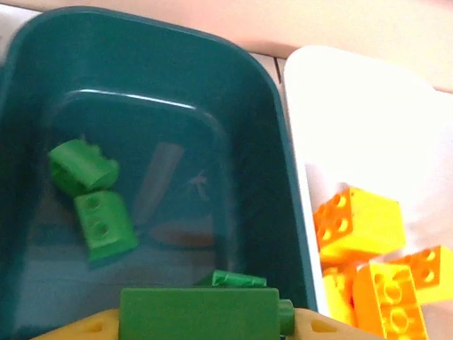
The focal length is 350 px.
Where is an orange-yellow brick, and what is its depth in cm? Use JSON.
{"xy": [436, 266], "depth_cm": 23.7}
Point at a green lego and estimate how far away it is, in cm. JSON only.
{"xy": [102, 213], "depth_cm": 20.1}
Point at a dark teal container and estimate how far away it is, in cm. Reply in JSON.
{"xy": [175, 103], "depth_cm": 27.6}
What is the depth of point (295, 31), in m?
0.324
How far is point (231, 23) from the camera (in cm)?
31.1
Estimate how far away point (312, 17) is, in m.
0.312
